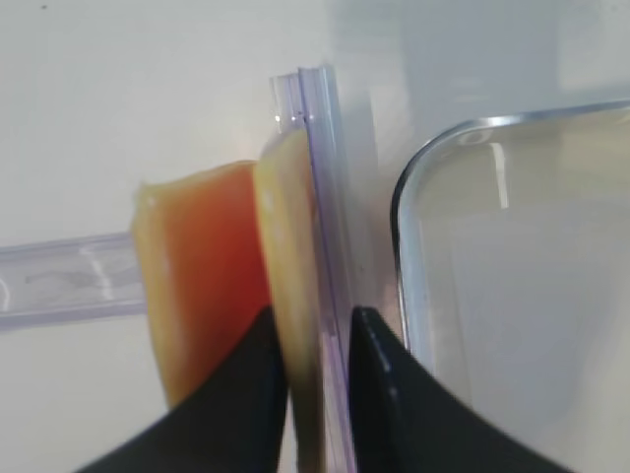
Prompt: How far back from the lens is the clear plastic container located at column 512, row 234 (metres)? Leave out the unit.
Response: 0.18

